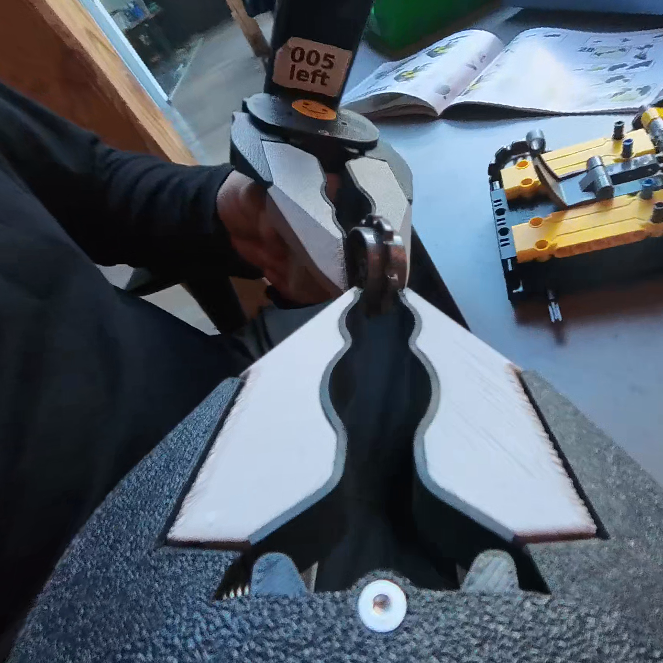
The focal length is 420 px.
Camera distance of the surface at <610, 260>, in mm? Roughly 185 mm from the viewpoint.
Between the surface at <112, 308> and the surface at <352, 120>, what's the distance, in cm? I get 20.0 cm.
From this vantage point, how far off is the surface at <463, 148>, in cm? Close to 33.8 cm.
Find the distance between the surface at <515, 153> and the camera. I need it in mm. 241 mm from the camera.
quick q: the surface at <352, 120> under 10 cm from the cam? no
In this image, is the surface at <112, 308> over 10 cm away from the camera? yes
